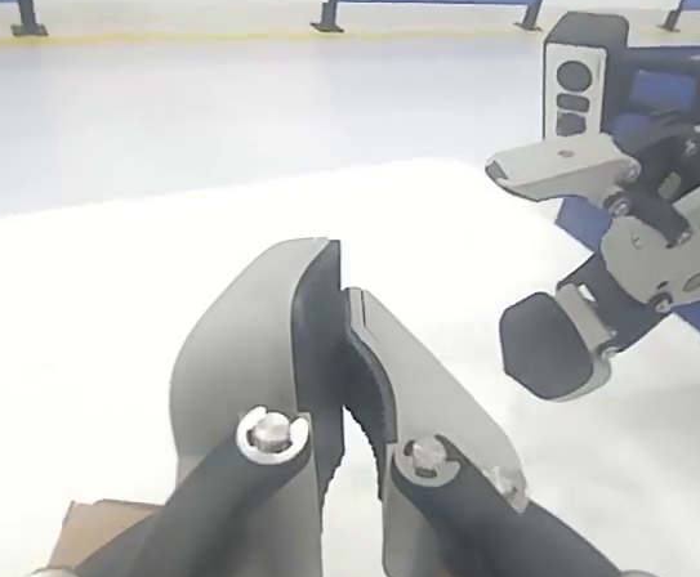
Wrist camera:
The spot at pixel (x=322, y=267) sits 12 centimetres from the camera.
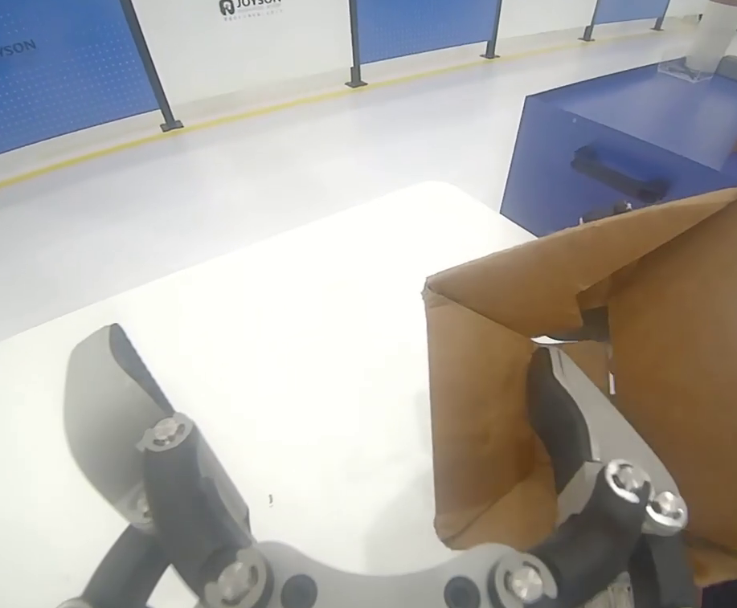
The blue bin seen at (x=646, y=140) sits 52 centimetres from the camera.
